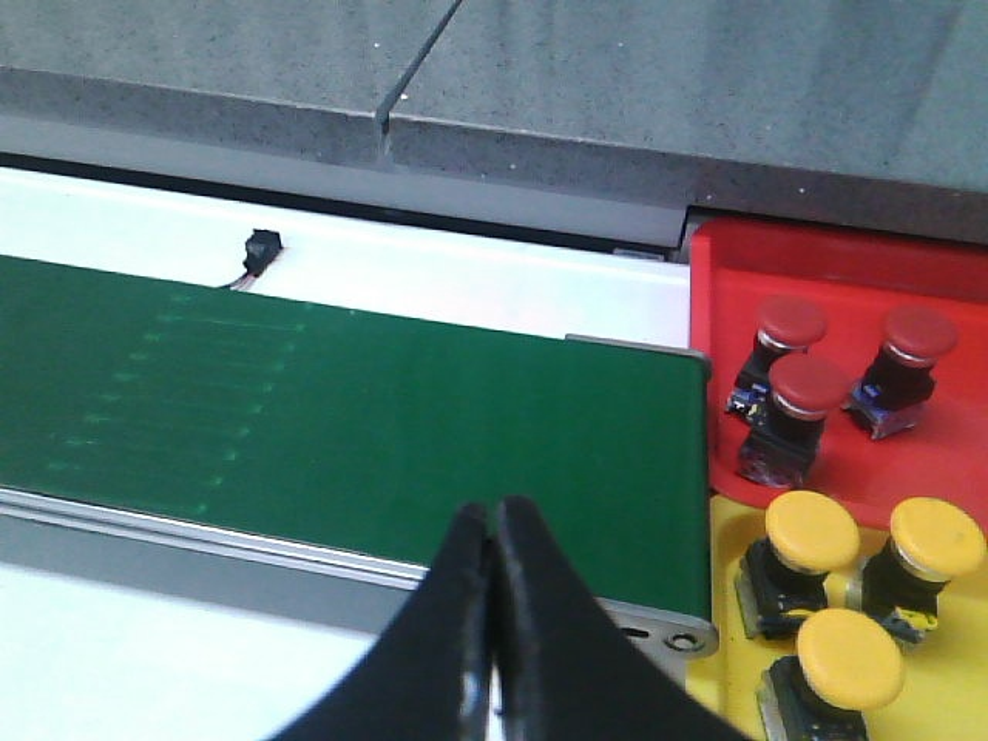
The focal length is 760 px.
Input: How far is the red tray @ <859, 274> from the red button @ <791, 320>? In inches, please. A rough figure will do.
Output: The direct distance between the red tray @ <859, 274> and the red button @ <791, 320> works out to 7 in.
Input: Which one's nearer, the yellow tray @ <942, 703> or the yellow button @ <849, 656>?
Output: Of the two, the yellow tray @ <942, 703> and the yellow button @ <849, 656>, the one nearest the camera is the yellow button.
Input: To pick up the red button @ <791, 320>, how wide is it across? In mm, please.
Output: The true width of the red button @ <791, 320> is 36 mm.
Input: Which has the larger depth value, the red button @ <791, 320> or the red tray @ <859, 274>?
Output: As for the red button @ <791, 320> and the red tray @ <859, 274>, the farther away is the red tray.
